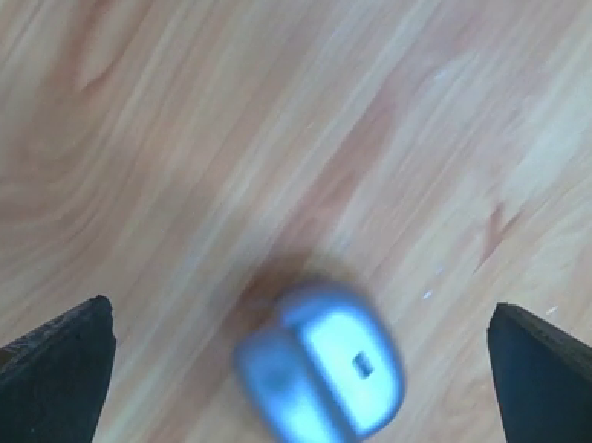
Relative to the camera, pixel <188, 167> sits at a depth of 23.0 centimeters.
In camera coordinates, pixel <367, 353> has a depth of 22.9 centimeters.
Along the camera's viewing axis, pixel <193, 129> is 22.8 centimeters out.
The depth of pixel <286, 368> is 21.2 centimeters.
